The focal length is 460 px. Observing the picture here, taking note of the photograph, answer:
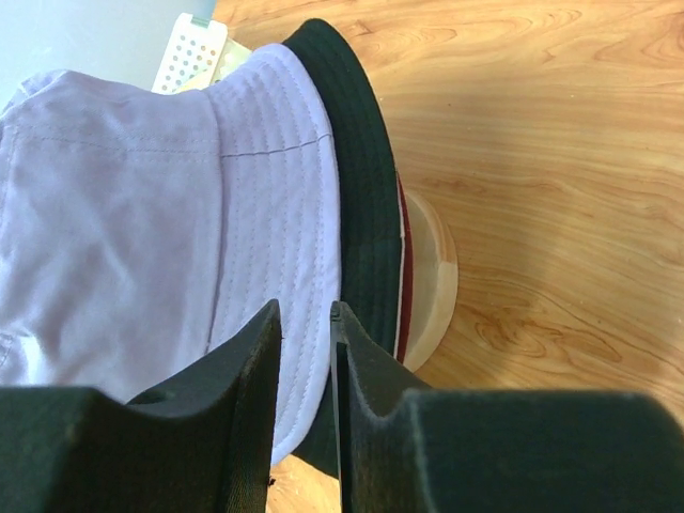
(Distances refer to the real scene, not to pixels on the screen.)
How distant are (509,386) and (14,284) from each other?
9.99 inches

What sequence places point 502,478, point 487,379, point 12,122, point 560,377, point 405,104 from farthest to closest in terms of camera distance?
point 405,104 → point 487,379 → point 560,377 → point 12,122 → point 502,478

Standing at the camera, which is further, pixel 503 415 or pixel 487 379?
pixel 487 379

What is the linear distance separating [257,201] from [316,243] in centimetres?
3.3

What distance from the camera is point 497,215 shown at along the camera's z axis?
0.298m

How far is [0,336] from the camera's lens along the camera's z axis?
17.3 cm

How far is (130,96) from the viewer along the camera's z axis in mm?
204

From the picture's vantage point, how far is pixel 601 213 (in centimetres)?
25.2

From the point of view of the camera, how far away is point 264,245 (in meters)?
0.197

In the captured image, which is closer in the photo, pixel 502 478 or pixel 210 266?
pixel 502 478

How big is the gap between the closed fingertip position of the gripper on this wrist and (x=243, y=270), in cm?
5.8

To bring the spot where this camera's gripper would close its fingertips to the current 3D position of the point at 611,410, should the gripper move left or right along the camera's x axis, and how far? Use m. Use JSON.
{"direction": "right", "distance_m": 0.031}

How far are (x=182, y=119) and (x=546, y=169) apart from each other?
0.210 metres

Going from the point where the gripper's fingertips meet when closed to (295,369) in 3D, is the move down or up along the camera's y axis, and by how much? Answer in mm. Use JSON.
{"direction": "down", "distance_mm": 27}

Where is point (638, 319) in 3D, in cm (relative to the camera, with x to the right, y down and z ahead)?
(14.6, 3.1, 23.0)

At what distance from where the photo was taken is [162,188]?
196 millimetres

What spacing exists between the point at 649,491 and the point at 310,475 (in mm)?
390

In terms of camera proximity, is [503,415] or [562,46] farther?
[562,46]

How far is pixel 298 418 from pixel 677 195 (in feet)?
0.686

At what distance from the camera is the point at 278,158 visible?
20.1cm

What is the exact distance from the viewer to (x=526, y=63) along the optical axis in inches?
11.94

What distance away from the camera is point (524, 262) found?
0.279m

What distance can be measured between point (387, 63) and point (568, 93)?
0.578ft

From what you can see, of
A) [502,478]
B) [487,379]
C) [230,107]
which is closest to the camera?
[502,478]

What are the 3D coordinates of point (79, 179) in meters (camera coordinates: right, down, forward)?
(-0.108, -0.032, 0.183)

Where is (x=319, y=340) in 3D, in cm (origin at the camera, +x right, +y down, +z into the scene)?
(-0.9, 3.4, 18.5)

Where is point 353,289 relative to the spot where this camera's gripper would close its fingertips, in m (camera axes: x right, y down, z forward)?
(0.016, -0.005, 0.041)
